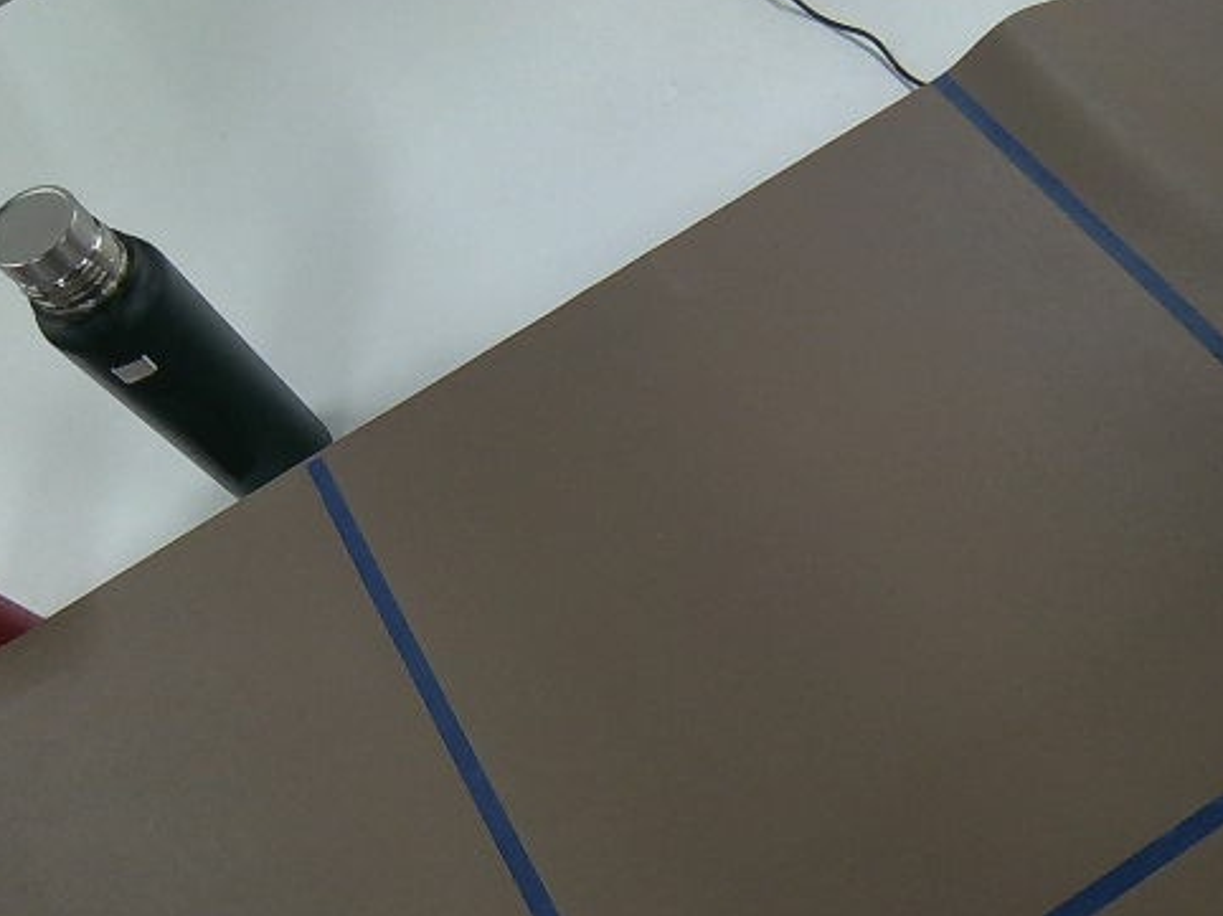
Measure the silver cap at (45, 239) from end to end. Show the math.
Actual size ~ 6.2 cm
Opposite edges: (7, 203), (105, 296)
Size in pixels = sqrt((105 - 7)**2 + (296 - 203)**2) = 135 px
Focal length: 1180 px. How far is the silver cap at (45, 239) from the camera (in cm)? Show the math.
Distance from the camera = focal length * actual size / size in pixels = 1180 * 6.2 / 135 = 54.2 cm
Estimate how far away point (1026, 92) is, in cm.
64.2
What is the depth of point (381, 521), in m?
0.60
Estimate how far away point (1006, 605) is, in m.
0.53
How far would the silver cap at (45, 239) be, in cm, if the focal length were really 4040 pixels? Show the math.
Distance from the camera = focal length * actual size / size in pixels = 4040 * 6.2 / 135 = 185.5 cm
